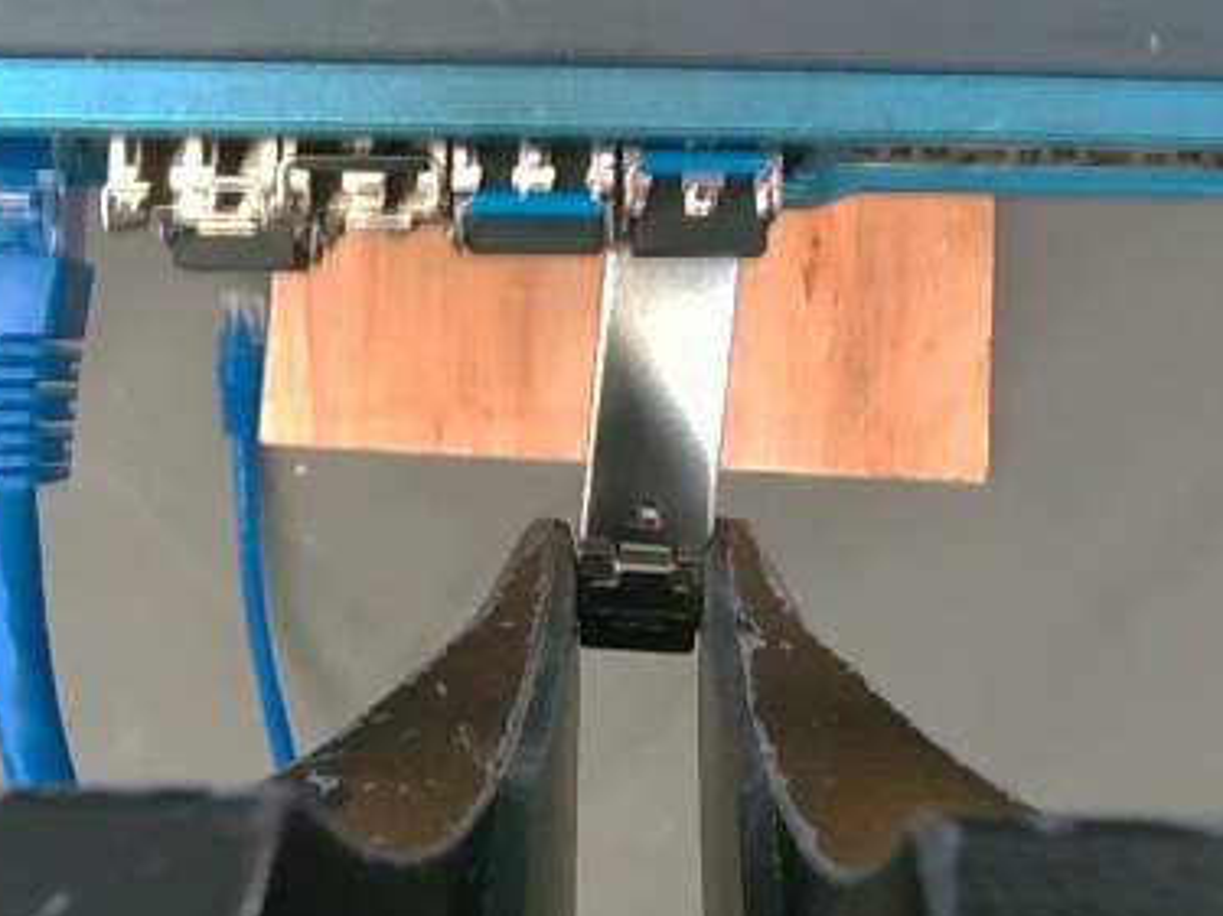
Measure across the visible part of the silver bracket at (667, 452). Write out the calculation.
Actual size ≈ 1.3 cm
Edge pixels: (591, 445), (718, 457)
Size in the image = sqrt((718 - 591)^2 + (457 - 445)^2) = 128 px
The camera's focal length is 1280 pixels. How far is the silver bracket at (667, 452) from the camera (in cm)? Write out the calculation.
Depth = focal length * actual size / size in the image = 1280 * 1.3 / 128 = 13.0 cm
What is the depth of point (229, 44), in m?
0.096
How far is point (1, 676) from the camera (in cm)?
11.5
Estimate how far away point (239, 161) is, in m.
0.105
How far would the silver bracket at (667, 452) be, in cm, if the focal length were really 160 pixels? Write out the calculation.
Depth = focal length * actual size / size in the image = 160 * 1.3 / 128 = 1.6 cm
